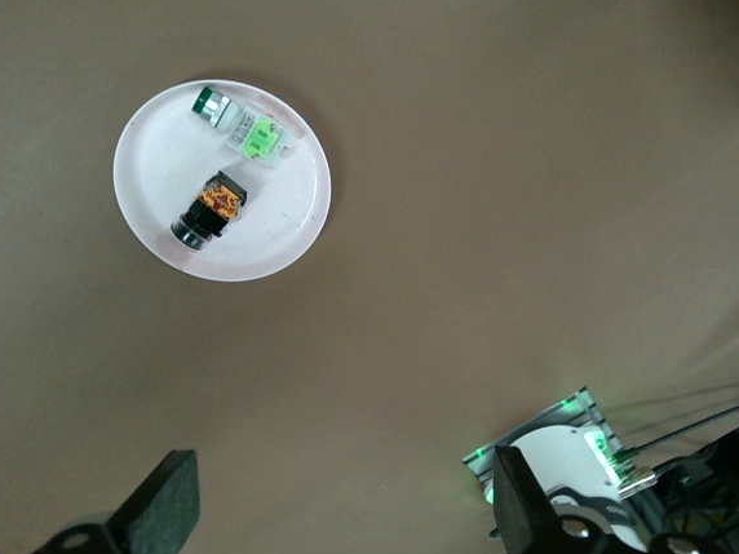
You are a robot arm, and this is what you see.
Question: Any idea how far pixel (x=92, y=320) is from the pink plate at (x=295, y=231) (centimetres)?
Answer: About 22 cm

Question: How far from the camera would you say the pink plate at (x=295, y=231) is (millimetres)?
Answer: About 487 mm

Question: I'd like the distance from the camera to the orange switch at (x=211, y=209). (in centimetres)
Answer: About 44 cm

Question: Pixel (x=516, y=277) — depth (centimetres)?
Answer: About 55 cm

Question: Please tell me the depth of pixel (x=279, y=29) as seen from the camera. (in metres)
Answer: About 0.40 m

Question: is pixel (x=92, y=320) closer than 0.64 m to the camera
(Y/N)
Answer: Y

